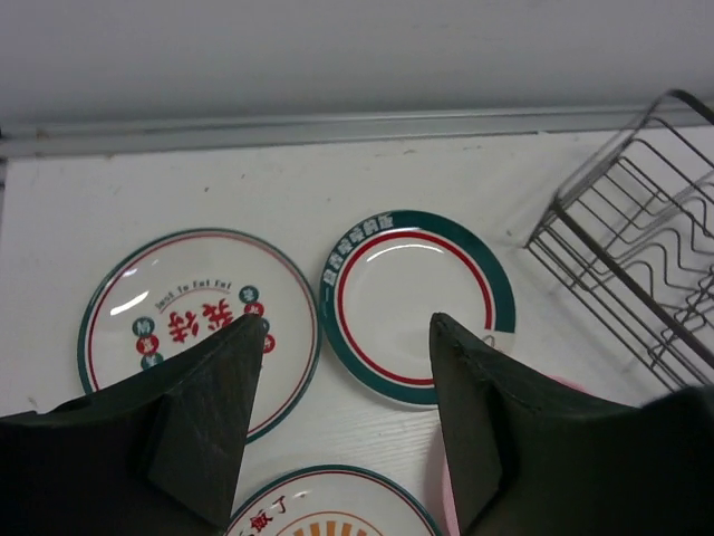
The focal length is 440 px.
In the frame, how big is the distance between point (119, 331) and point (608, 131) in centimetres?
62.3

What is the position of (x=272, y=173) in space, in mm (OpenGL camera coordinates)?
(-95, 109, -474)

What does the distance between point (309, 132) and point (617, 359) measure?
0.41 m

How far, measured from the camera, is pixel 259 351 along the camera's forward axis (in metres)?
0.15

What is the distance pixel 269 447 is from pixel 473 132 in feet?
1.40

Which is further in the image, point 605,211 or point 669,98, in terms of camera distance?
point 669,98

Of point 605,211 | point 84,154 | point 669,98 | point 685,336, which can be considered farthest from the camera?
point 669,98

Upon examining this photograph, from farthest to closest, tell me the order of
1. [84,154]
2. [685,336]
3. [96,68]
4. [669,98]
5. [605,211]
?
[669,98]
[605,211]
[84,154]
[96,68]
[685,336]

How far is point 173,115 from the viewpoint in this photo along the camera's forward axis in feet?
1.59

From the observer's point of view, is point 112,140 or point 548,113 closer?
point 112,140

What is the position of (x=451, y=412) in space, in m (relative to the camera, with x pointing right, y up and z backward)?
(0.024, -0.037, -0.116)

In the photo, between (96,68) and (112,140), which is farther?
(112,140)

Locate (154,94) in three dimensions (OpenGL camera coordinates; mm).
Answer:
(-218, 190, -457)

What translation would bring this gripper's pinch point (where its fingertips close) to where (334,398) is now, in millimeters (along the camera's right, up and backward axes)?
(-17, -94, -238)

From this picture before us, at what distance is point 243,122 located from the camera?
19.76 inches

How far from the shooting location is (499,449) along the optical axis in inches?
3.04

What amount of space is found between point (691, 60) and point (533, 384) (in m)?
0.73

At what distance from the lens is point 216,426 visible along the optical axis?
4.09 inches

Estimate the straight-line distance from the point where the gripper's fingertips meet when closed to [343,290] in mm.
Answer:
275

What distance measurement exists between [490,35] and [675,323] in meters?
0.35

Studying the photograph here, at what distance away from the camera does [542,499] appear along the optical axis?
2.51 inches

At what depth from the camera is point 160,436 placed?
7.5 cm

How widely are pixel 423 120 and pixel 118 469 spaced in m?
0.54

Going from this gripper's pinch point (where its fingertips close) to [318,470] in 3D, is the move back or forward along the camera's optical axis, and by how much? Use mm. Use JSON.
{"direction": "forward", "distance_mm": 199}

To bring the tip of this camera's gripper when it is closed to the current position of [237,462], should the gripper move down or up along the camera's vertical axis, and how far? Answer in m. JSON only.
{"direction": "down", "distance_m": 0.036}

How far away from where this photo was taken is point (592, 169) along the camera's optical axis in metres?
0.54

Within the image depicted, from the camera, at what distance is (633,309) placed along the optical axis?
45.6 cm
